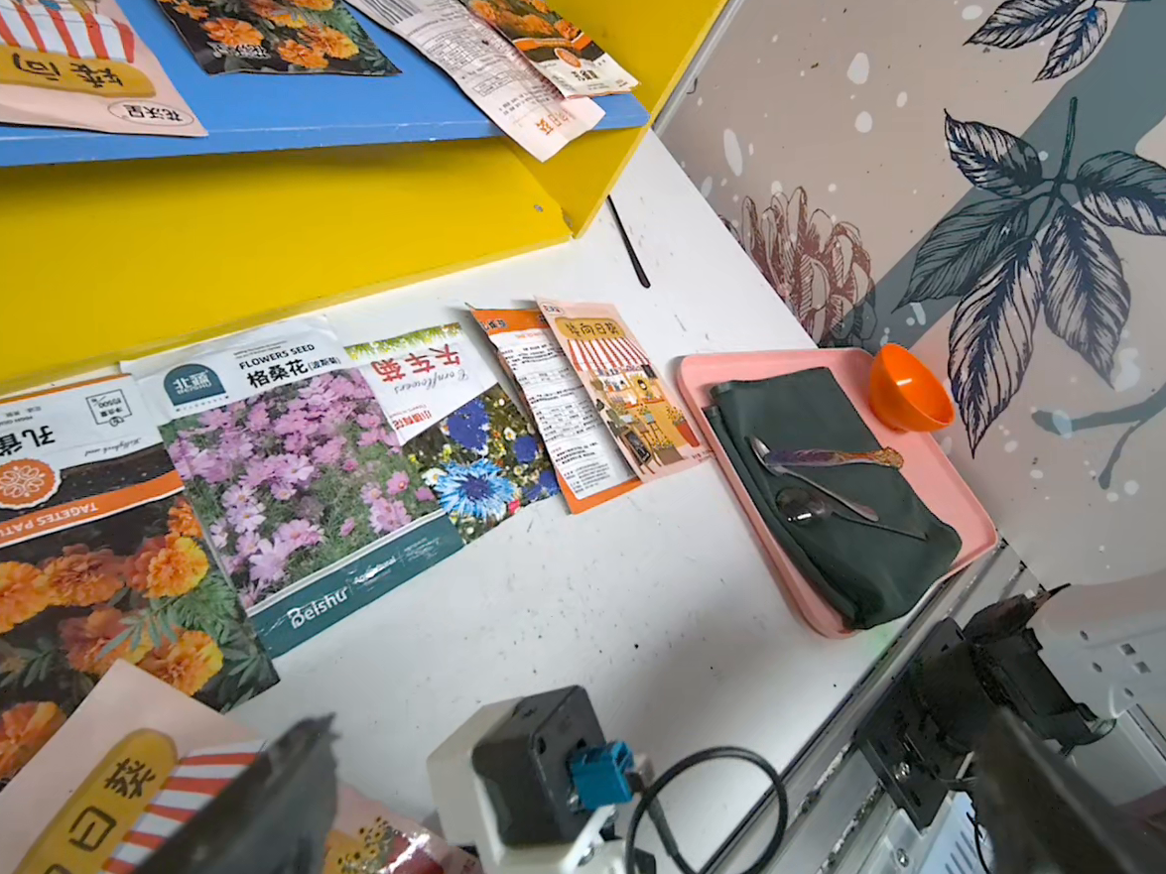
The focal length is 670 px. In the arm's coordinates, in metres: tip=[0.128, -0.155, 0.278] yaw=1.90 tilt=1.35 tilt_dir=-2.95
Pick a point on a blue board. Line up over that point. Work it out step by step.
Blue board: pixel (256, 111)
Spot straight below the gripper: below the picture
Gap right in the picture ~ -0.146 m
Gap up in the picture ~ 0.274 m
Picture right, in the arm's axes = (cos(yaw), sin(yaw)) = (cos(1.90), sin(1.90)) = (-0.323, 0.946)
Picture up, in the arm's axes = (-sin(yaw), cos(yaw)) = (-0.946, -0.323)
Move = gap right * picture right + gap up * picture up = -0.146 * (-0.323, 0.946) + 0.274 * (-0.946, -0.323) = (-0.212, -0.227) m
Goal = tip + move = (0.128, -0.155) + (-0.212, -0.227) = (-0.084, -0.382) m
Length of the move = sqrt((-0.212)**2 + (-0.227)**2) = 0.311 m
Lined up already (within 0.02 m)? 0.311 >= 0.02, so no
